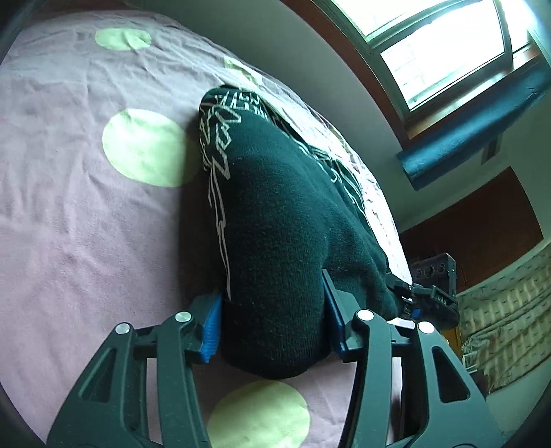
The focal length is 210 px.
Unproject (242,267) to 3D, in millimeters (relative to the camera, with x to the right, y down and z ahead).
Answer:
(-15, 21, 98)

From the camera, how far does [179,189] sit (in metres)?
0.171

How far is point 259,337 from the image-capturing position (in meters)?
0.083

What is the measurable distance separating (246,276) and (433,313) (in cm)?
26.9

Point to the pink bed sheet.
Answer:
(68, 224)

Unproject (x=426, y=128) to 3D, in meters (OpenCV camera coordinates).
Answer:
(0.848, -0.536, 0.881)

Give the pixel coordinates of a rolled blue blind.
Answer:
(475, 128)

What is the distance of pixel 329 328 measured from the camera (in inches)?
3.54

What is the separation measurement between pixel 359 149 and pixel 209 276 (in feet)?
3.323

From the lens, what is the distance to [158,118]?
181 millimetres

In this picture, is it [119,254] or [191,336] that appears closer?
[191,336]

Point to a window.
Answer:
(441, 51)

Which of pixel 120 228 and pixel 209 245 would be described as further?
pixel 209 245

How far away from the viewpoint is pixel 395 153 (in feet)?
3.382

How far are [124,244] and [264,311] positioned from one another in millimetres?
106

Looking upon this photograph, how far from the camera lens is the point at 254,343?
83mm

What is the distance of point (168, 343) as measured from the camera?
0.060m

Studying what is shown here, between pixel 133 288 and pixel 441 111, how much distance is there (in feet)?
4.710

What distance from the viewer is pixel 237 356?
8.3 centimetres

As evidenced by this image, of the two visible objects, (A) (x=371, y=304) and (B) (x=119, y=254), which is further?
(A) (x=371, y=304)
